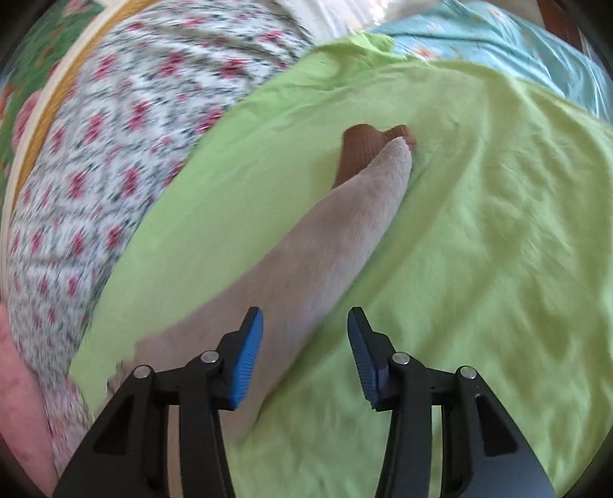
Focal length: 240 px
Which is further into the scene, the point at (370, 109) or the point at (179, 213)?
Answer:
the point at (179, 213)
How far back from the lens is the point at (182, 247)? In millimetres, please.
Answer:
~311 mm
What is the distance between the camera and the point at (170, 224)? In millimetres, please.
Answer:
~337 mm
How distant is the point at (170, 224) from the point at (159, 226)? In millimetres, please.
Answer:
~23 mm
Tell me which of the point at (131, 295) and the point at (119, 162) is more distant from the lens.
Answer:
the point at (131, 295)
Range to the point at (159, 226)? In millimetres, please.
Answer:
~337 mm
